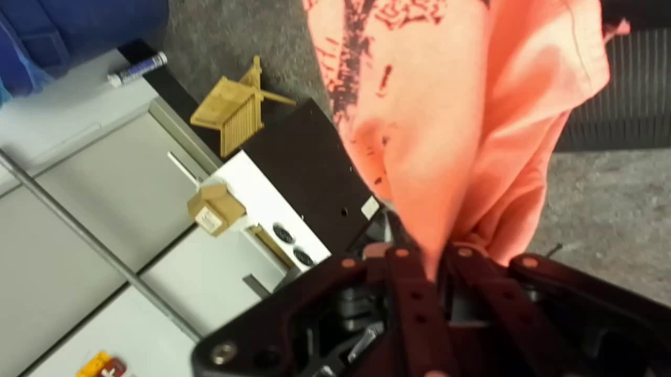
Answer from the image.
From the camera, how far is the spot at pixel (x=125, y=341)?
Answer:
Around 180 centimeters
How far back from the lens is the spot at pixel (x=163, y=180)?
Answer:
Around 217 centimeters
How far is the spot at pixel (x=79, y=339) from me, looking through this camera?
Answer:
Around 173 centimeters
